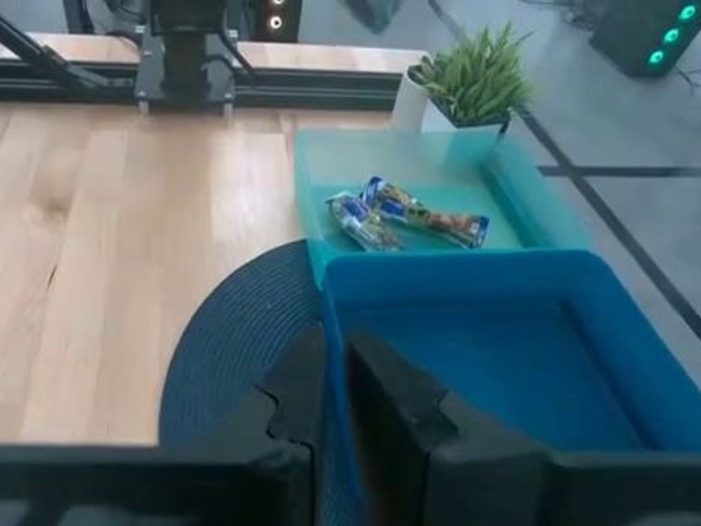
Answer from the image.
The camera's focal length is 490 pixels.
can u tell if the blue plastic tray near column 521, row 325 is left or right of gripper -> Right, no doubt.
Would the hand remain short of the blue plastic tray near column 521, row 325 following a 10 centimeters forward move along its axis? -> yes
